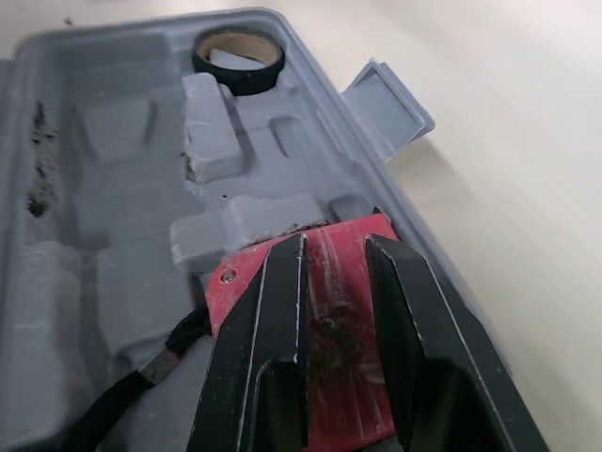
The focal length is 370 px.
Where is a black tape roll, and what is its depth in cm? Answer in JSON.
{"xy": [254, 44], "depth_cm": 17.6}
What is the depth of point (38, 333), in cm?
9.1
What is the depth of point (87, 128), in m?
0.148
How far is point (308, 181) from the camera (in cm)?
14.0
